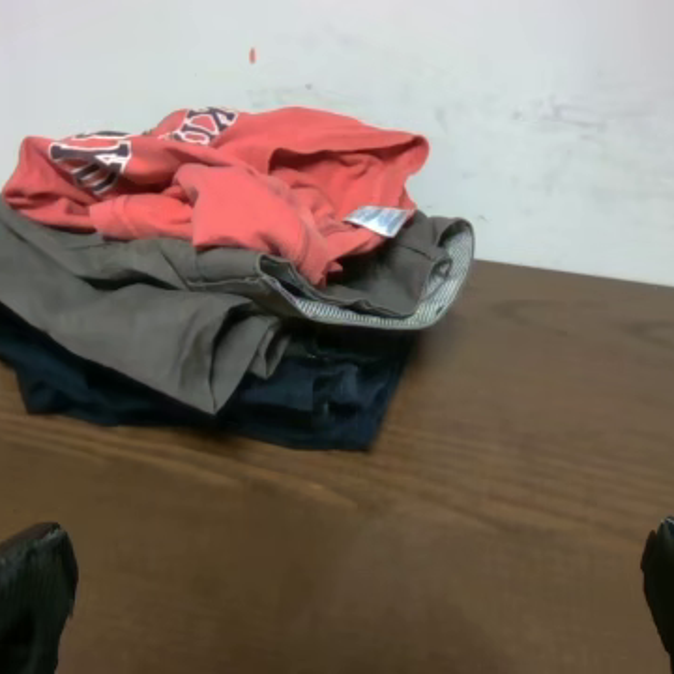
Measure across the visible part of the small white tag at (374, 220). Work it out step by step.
Actual size ≈ 3.6 cm
Opposite edges: (345, 218), (403, 223)
Size in the image = sqrt((403 - 345)^2 + (223 - 218)^2) = 58 px
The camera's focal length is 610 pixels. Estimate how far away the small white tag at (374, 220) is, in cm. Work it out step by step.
Depth = focal length * actual size / size in the image = 610 * 3.6 / 58 = 37.9 cm
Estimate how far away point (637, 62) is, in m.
0.510
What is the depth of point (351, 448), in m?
0.356
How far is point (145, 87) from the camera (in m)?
0.572
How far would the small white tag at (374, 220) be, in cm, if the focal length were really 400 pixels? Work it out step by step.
Depth = focal length * actual size / size in the image = 400 * 3.6 / 58 = 24.8 cm
